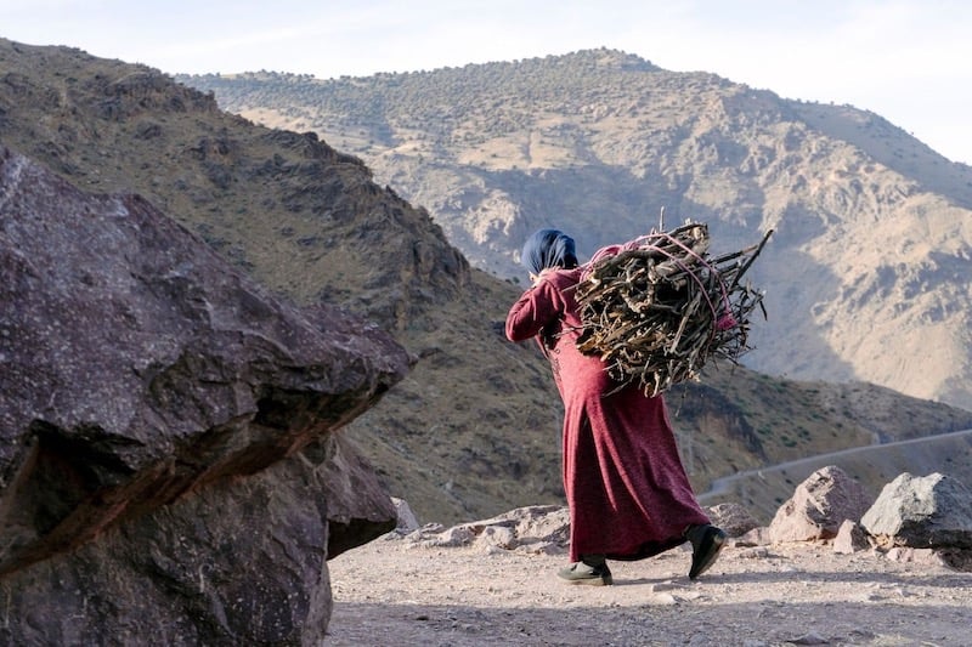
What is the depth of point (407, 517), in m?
9.97
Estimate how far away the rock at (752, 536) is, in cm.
886.3
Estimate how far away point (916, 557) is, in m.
7.50
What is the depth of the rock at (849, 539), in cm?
789.5
